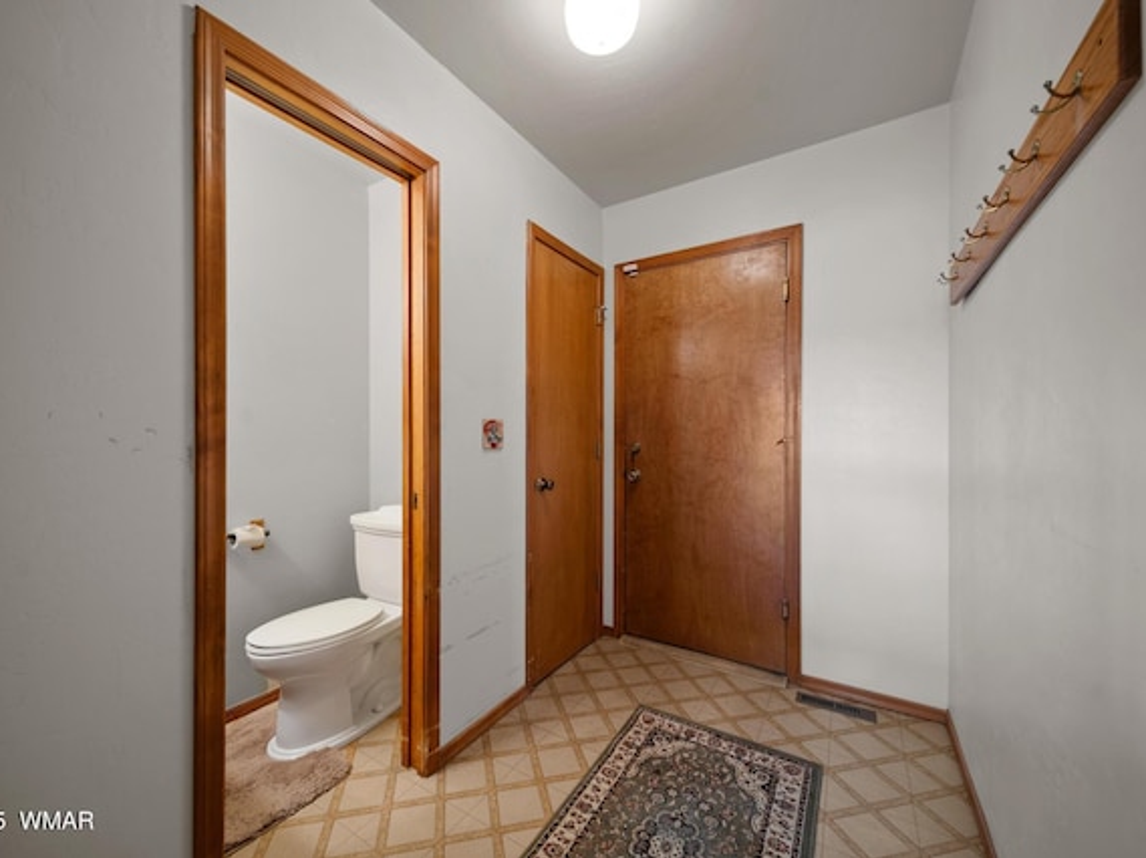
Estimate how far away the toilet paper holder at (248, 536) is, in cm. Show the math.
Endpoints: (226, 534), (270, 534)
Actual size: about 19.1 cm
Size in the image = 270 - 226 = 44 px
Focal length: about 460 px
Depth = focal length * actual size / size in the image = 460 * 19.1 / 44 = 199.7 cm
